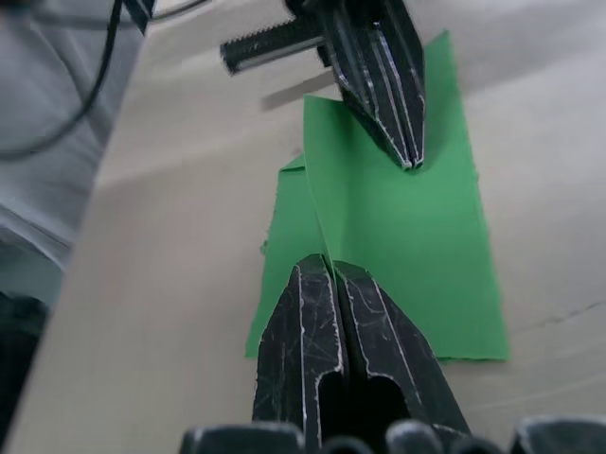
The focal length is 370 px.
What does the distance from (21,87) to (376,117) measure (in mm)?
469

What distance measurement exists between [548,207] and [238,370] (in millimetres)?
109

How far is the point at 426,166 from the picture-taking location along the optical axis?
135 millimetres

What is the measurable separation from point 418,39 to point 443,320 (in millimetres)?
106

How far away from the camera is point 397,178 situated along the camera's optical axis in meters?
0.135

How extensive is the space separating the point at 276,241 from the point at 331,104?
0.198 ft

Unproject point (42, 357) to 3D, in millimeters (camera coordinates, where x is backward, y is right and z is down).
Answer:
(-149, -107, 54)

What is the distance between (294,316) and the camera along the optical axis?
68 millimetres

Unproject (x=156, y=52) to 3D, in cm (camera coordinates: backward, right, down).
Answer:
(-28.6, -11.5, -13.4)

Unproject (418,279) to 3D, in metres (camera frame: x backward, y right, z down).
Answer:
(-0.112, 0.034, 0.017)

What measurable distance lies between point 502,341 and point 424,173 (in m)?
0.062

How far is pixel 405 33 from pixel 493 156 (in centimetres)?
5.8

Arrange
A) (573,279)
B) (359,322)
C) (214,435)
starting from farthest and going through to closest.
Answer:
(573,279)
(359,322)
(214,435)

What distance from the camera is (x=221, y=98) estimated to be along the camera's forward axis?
8.38 inches

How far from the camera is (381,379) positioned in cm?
5.9

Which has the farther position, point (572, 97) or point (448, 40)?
point (448, 40)

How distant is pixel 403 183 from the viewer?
5.24 inches

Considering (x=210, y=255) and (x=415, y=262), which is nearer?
(x=415, y=262)

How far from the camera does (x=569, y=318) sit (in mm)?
96

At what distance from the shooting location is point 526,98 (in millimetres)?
140

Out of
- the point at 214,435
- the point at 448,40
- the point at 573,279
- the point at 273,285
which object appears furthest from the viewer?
the point at 448,40

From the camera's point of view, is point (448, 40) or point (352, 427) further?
point (448, 40)

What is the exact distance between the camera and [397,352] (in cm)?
6.3
